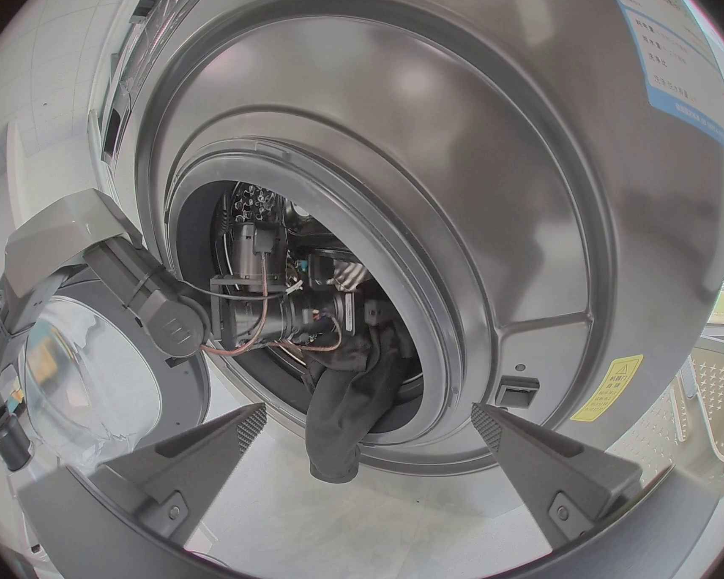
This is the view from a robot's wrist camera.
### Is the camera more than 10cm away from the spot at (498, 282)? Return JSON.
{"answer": false}

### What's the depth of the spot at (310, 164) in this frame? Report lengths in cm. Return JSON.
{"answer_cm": 8.4}

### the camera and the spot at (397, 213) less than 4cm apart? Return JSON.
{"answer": false}

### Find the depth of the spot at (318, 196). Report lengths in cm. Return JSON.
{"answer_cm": 9.0}

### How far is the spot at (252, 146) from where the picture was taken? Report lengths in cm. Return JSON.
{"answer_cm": 8.9}

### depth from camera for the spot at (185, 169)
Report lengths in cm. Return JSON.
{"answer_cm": 11.9}

